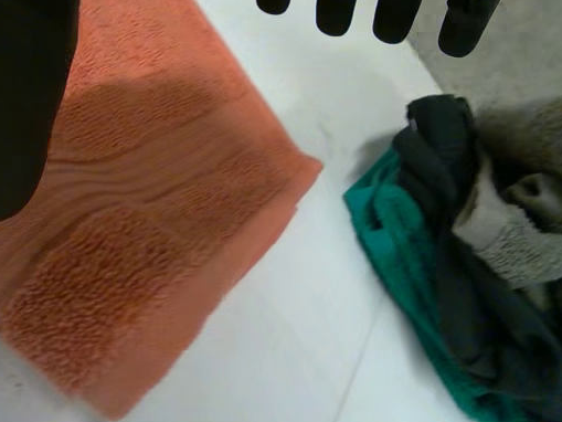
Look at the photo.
How far back from the lens is the point at (446, 357), in inches? Answer in JSON.
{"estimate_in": 11.9}
Depth of the point at (11, 405) from the viewer, in inches? Answer in JSON.
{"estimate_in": 5.1}
Which is the more distant of the point at (485, 251) and the point at (287, 101)? Answer in JSON.
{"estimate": "point at (287, 101)"}
Please compare the point at (488, 161) and the point at (356, 402) and say which is nearer to the camera. Answer in JSON.
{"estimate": "point at (356, 402)"}
